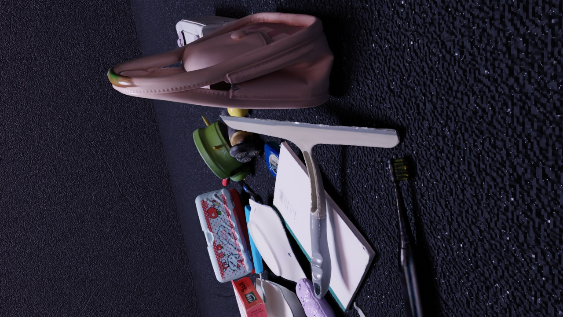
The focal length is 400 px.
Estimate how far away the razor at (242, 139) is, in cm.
79.9
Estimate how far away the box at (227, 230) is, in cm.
91.2
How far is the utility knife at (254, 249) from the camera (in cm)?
83.4
